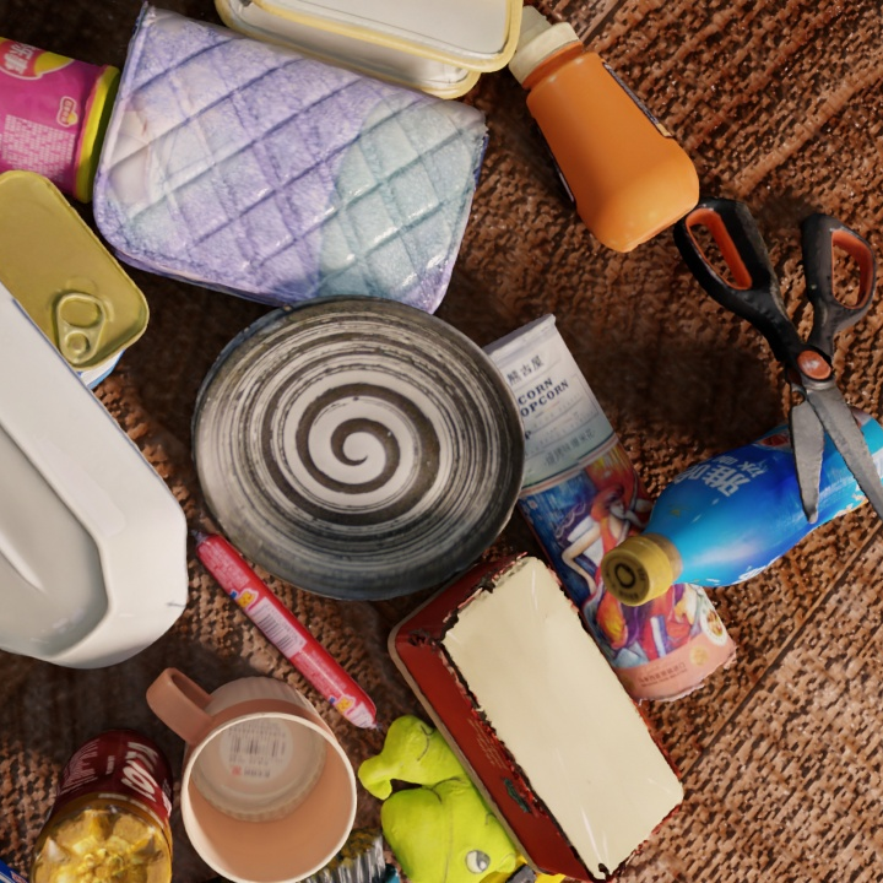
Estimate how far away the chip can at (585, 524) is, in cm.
62.9
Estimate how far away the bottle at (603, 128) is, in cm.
64.0
